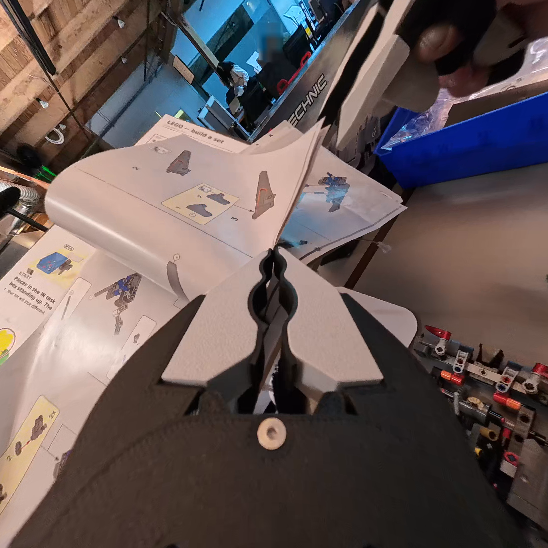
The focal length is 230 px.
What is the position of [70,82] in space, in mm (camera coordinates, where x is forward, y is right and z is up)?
(4584, -4060, 3827)

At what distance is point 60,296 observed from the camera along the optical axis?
0.24 meters

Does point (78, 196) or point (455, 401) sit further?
point (455, 401)

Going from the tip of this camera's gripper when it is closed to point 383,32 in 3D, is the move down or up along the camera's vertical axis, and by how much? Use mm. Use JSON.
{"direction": "up", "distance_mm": 139}

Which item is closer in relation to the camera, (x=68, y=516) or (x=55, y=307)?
(x=68, y=516)

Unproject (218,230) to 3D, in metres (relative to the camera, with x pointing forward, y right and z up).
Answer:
(0.170, -0.041, 0.032)

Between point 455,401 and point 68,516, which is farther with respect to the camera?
point 455,401

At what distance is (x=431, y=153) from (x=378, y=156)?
3.09 inches

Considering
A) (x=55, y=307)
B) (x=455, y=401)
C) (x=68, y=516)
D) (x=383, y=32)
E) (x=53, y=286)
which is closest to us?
(x=68, y=516)

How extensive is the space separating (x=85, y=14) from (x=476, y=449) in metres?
6.51

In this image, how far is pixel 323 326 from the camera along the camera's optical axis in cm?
8.0

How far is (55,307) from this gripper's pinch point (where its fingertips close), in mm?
223

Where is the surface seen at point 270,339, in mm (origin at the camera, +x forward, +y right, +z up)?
(206, -3, -59)

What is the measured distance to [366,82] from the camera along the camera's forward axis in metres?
0.15

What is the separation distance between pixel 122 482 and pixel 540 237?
407 millimetres

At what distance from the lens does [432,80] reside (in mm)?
160

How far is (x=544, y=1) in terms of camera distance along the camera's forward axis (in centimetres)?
13.5

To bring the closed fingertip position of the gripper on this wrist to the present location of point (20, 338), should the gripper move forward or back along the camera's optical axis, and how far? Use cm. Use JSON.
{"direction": "forward", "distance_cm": 7.7}

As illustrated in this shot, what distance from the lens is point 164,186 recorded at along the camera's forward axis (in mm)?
194

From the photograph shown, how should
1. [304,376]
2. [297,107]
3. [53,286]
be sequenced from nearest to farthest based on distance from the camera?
1. [304,376]
2. [53,286]
3. [297,107]

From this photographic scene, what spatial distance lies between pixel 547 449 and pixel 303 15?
585.5 centimetres

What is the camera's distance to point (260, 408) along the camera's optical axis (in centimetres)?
39.0

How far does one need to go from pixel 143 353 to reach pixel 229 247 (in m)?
0.10

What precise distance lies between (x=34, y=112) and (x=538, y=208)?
280.63 inches

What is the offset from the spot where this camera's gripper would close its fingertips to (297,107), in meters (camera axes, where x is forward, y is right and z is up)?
(0.200, 0.036, 0.239)

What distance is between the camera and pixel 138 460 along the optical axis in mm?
45

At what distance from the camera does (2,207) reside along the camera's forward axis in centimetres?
199.7
